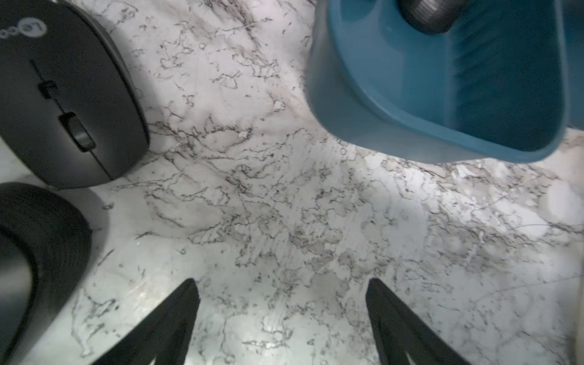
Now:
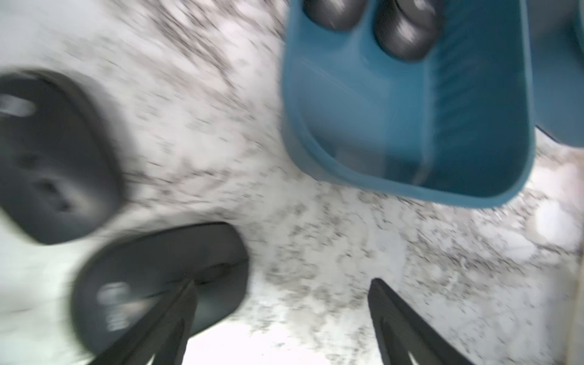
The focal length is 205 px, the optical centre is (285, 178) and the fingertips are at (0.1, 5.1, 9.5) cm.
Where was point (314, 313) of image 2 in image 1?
[338, 279]
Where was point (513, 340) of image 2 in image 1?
[527, 314]
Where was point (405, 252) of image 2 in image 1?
[427, 222]
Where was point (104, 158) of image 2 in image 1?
[130, 99]
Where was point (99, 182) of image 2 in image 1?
[126, 126]
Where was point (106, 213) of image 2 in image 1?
[130, 161]
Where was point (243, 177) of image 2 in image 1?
[268, 136]
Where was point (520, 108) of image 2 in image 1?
[553, 68]
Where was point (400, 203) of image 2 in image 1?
[421, 174]
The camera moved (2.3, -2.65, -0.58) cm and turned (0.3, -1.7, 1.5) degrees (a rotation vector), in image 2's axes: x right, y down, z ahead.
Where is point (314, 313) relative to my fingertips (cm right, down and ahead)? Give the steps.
Same point in image 1: (338, 279)
Lens distortion: small
With the camera's turn undone = (338, 279) rotated by (-0.3, 1.7, -1.5) degrees = (347, 280)
Parallax in x = 347 - 314 = 33 px
Pixels from centre = 347 - 285 = 62 px
Depth = (focal length × move right - pixels from centre × move ahead) / parallax = (205 × 2.3 - 62 × (-0.58)) / 33 = (471.5 - (-35.96)) / 33 = 507.46 / 33 = 15.4 cm
Right of the camera ≈ 2.2 cm
Down from the camera ≈ 9.5 cm
From the fingertips = (right, down, depth) - fingertips = (2.2, 9.5, 15.4) - (0.1, 5.1, 9.5) = (2.1, 4.4, 5.9) cm
Would the fingertips close on that exact spot? no
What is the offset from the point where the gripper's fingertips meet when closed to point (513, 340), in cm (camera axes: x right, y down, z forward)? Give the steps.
Same point in image 1: (527, 314)
Lens distortion: small
With the camera's turn undone = (527, 314) rotated by (-0.3, 1.7, -1.5) degrees = (547, 314)
Parallax in x = 547 - 513 = 34 px
Pixels from centre = 547 - 285 = 262 px
Depth = (focal length × move right - pixels from centre × move ahead) / parallax = (205 × 2.3 - 262 × (-0.58)) / 34 = (471.5 - (-151.96)) / 34 = 623.46 / 34 = 18.3 cm
Right of the camera ≈ 20.4 cm
Down from the camera ≈ 13.5 cm
From the fingertips = (right, down, depth) - fingertips = (20.4, 13.5, 18.3) - (0.1, 5.1, 9.5) = (20.3, 8.4, 8.8) cm
Would the fingertips close on that exact spot? no
